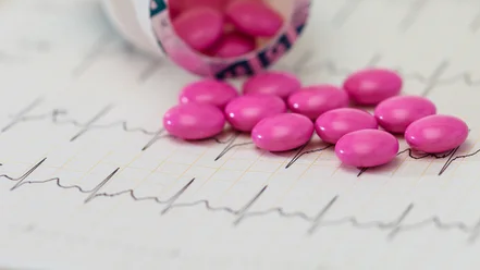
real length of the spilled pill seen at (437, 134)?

1.0 centimeters.

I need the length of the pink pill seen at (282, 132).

1.0 centimeters.

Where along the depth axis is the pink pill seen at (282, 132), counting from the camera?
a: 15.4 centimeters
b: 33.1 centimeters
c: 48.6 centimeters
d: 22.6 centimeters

d

